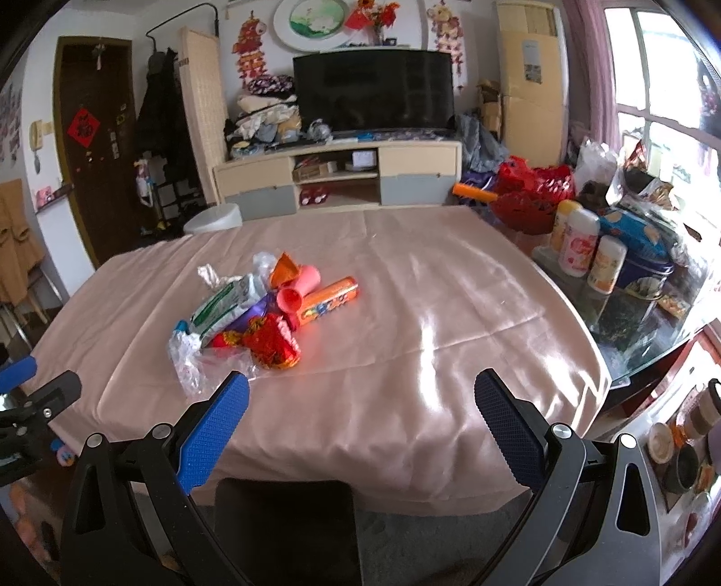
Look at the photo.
Euclidean distance the spot at [495, 475] to the orange tube at [328, 300]: 27.7 cm.
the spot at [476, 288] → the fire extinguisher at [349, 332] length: Can't see any fire extinguisher.
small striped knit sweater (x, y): Can't see any small striped knit sweater.
